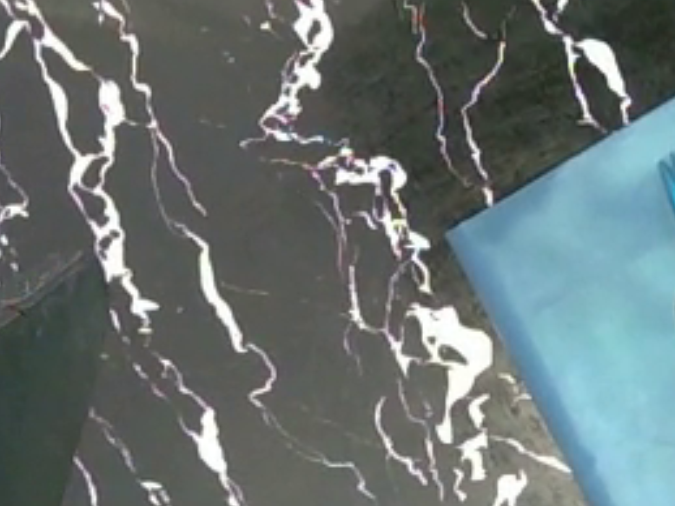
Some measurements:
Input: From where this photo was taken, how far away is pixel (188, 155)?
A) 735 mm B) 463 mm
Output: B
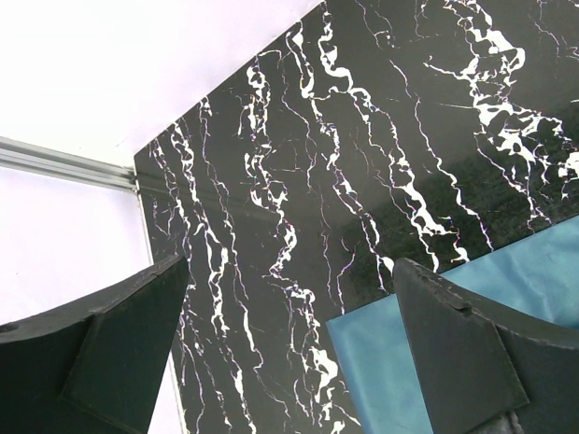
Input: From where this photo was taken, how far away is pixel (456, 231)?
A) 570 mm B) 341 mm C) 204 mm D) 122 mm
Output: B
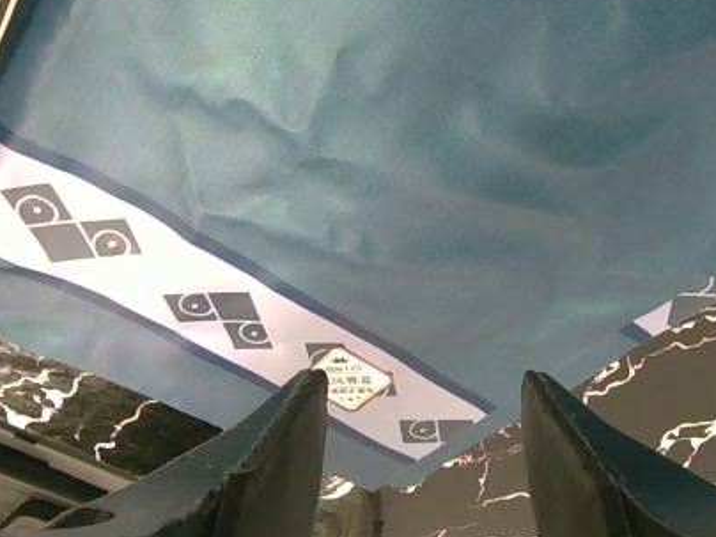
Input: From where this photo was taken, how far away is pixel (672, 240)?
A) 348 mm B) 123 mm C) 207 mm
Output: C
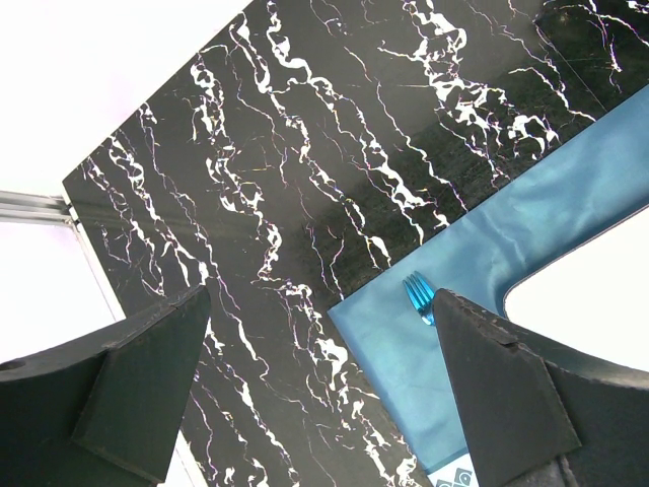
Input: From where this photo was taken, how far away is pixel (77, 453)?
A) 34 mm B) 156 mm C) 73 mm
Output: C
